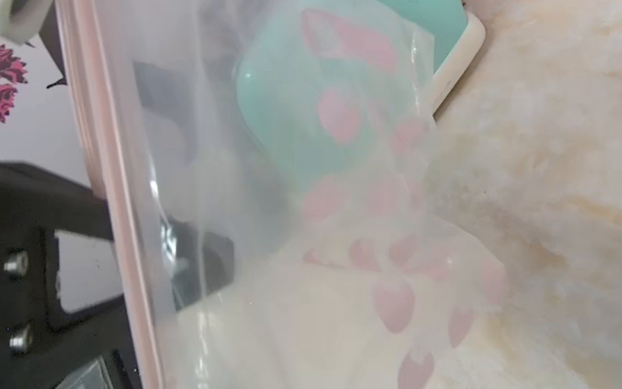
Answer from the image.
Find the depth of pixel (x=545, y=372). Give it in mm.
301
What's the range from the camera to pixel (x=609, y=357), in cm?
28
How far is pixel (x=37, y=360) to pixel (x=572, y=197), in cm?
36
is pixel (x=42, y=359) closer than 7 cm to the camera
No.
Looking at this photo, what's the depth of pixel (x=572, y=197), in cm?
35
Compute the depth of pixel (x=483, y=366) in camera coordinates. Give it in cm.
33
